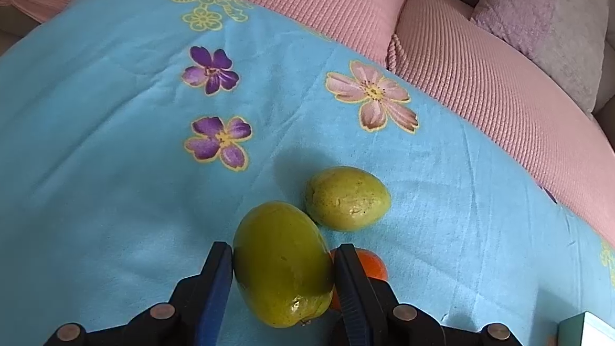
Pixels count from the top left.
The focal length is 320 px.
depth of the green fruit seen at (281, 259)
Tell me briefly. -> Its depth is about 11.1 cm.
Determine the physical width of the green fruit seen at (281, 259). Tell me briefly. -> My estimate is 3.5 cm.
